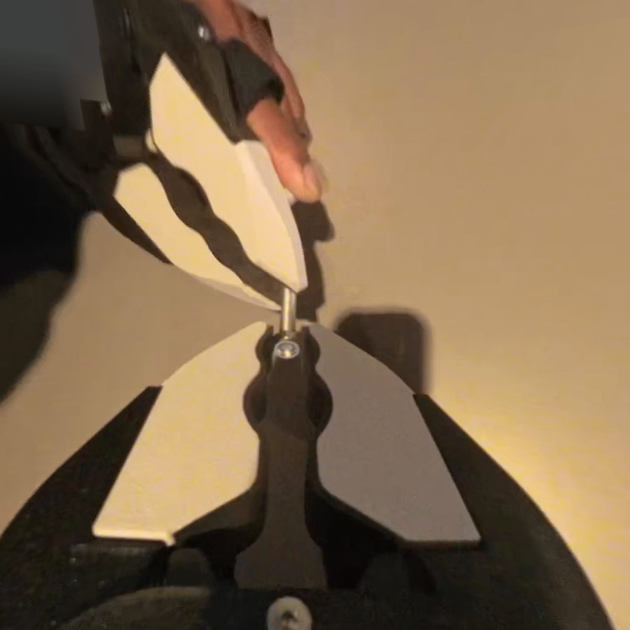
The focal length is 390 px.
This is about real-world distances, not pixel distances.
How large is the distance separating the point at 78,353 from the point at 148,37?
0.205m

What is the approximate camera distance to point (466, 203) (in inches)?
8.76

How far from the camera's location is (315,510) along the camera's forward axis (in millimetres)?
69

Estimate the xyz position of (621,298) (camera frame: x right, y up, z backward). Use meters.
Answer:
(0.139, 0.005, -0.190)

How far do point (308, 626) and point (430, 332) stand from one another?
175 millimetres

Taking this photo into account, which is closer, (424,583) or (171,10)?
(424,583)

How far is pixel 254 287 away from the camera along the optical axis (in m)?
0.155

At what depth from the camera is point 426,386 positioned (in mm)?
199

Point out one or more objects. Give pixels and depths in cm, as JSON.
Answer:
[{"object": "bolt shaft", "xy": [289, 310], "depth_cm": 15.1}, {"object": "small silver nut", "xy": [285, 349], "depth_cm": 14.2}]

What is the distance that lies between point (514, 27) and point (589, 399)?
211 millimetres

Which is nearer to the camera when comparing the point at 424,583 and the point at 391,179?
the point at 424,583

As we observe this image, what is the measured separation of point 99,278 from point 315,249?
162 millimetres

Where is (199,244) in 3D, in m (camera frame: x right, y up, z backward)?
(-0.048, 0.028, -0.159)

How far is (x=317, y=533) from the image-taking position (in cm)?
7.2

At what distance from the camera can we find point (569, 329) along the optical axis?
0.628 feet

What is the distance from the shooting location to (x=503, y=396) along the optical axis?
0.189 metres

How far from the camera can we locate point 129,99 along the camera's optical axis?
156 millimetres
